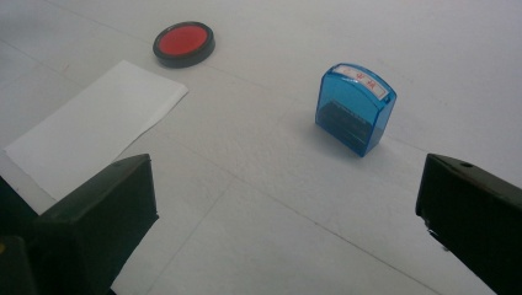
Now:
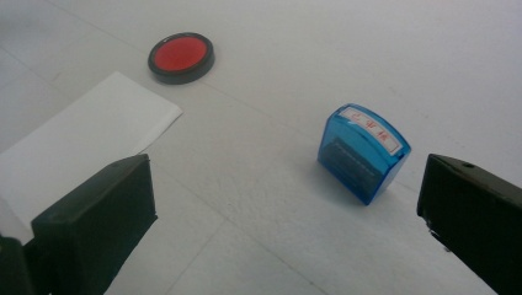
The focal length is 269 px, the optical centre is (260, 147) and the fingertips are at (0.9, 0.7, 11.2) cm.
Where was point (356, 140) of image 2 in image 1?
[348, 92]
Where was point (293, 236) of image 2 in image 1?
[297, 187]
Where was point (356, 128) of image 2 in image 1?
[347, 80]
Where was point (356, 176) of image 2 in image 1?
[350, 129]
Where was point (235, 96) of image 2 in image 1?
[237, 74]
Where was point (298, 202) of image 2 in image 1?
[300, 158]
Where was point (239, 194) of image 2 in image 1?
[246, 156]
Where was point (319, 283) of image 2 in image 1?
[323, 223]
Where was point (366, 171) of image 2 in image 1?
[359, 123]
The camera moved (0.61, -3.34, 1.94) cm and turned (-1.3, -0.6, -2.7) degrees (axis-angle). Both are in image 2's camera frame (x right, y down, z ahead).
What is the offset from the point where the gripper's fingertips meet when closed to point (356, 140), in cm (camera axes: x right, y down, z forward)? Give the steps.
Same point in image 1: (348, 92)
Lens distortion: small
Without the rotation = (348, 92) rotated by (1.3, 0.6, 2.7) degrees = (354, 90)
Parallax in y = 90 - 140 = -50 px
Pixels from centre = 90 - 147 = -57 px
Depth = (focal length * move down - pixels from centre * move ahead) / parallax = (269 * (-3.34) - (-57) * 1.94) / (-50) = (-898.46 - (-110.58)) / (-50) = -787.88 / (-50) = 15.8 cm
Right of the camera = (x - centre x) * depth / focal length = (356 - 260) * 15.8 / 269 = 5.6 cm
Down from the camera = (y - centre y) * depth / focal length = (140 - 147) * 15.8 / 269 = -0.4 cm
From the fingertips = (right, down, depth) - fingertips = (5.6, -0.4, 15.8) - (0.9, 0.7, 11.2) = (4.7, -1.1, 4.6) cm
Between the fingers? no
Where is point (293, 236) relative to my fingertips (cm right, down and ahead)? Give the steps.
Same point in image 1: (297, 187)
Lens distortion: small
Without the rotation = (297, 187) rotated by (1.3, 0.6, 2.7) degrees = (298, 183)
Parallax in y = 183 - 236 = -53 px
Pixels from centre = 183 - 147 = 36 px
Depth = (focal length * move down - pixels from centre * move ahead) / parallax = (269 * (-3.34) - 36 * 1.94) / (-53) = (-898.46 - 69.84) / (-53) = -968.3 / (-53) = 18.3 cm
Right of the camera = (x - centre x) * depth / focal length = (293 - 260) * 18.3 / 269 = 2.2 cm
Down from the camera = (y - centre y) * depth / focal length = (236 - 147) * 18.3 / 269 = 6.1 cm
From the fingertips = (right, down, depth) - fingertips = (2.2, 6.1, 18.3) - (0.9, 0.7, 11.2) = (1.3, 5.4, 7.1) cm
Between the fingers? no
